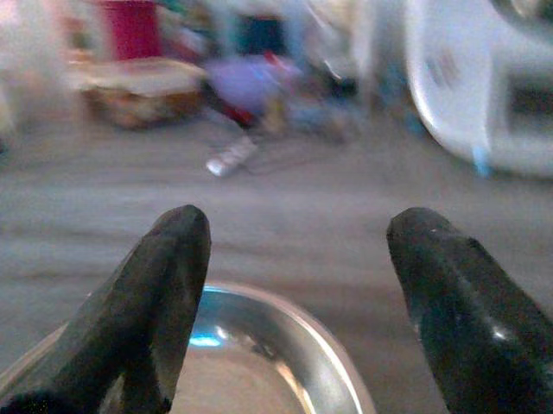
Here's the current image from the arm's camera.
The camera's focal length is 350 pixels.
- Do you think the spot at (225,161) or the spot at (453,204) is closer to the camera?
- The spot at (453,204)
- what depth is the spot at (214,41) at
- ~56.4 cm
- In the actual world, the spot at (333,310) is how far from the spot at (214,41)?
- ~51.0 cm
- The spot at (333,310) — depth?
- ~18.8 cm
